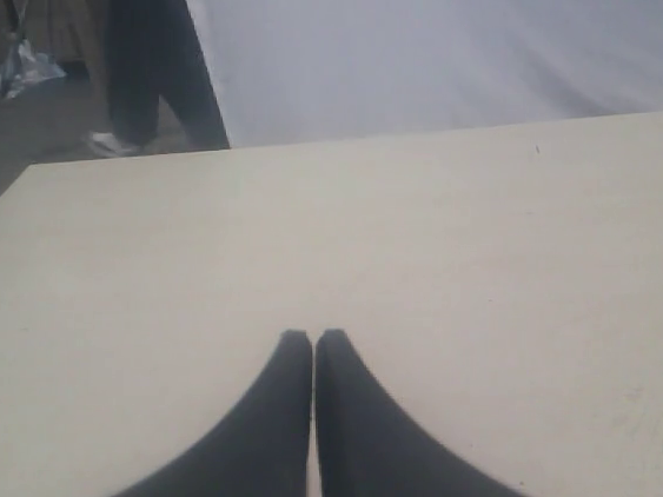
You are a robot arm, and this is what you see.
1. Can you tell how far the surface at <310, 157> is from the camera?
63.4 cm
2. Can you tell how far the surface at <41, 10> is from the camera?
314.8 cm
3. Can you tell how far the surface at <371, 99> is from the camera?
101.6 cm
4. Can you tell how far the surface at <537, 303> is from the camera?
40.6 cm
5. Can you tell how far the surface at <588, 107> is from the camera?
111.0 cm
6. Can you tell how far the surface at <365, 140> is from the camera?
65.8 cm
